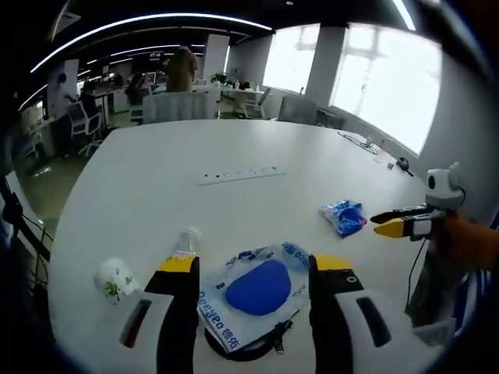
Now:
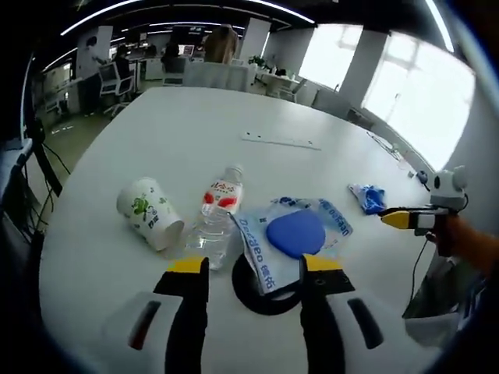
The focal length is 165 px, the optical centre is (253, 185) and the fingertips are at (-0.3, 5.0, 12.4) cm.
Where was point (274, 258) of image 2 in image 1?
[236, 319]
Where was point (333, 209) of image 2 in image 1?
[299, 252]
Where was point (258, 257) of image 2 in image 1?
[218, 325]
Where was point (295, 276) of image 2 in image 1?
[260, 332]
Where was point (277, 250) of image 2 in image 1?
[238, 311]
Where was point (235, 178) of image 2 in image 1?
[189, 246]
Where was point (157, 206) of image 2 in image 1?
[125, 287]
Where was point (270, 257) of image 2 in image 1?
[231, 319]
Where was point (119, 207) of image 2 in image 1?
[97, 285]
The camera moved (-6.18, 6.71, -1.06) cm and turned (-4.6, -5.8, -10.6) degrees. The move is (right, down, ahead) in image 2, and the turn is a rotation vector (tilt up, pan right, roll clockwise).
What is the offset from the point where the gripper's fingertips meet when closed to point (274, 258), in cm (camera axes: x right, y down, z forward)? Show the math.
Same point in image 1: (236, 319)
Lens distortion: too large to triangulate
Estimated depth ~ 19.0 cm
Right of the camera ~ 2.5 cm
Down from the camera ~ 9.1 cm
From the fingertips = (right, down, depth) - fingertips = (2.5, 9.1, 19.0) - (-0.3, 5.0, 12.4) = (2.8, 4.1, 6.6) cm
Would closing now pinch that exact spot? no
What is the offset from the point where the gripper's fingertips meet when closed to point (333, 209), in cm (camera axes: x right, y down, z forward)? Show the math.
Same point in image 1: (299, 252)
Lens distortion: too large to triangulate
Estimated depth ~ 28.4 cm
Right of the camera ~ 15.1 cm
Down from the camera ~ 4.7 cm
From the fingertips = (right, down, depth) - fingertips = (15.1, 4.7, 28.4) - (-0.3, 5.0, 12.4) = (15.4, -0.3, 16.0) cm
Would closing now pinch that exact spot? no
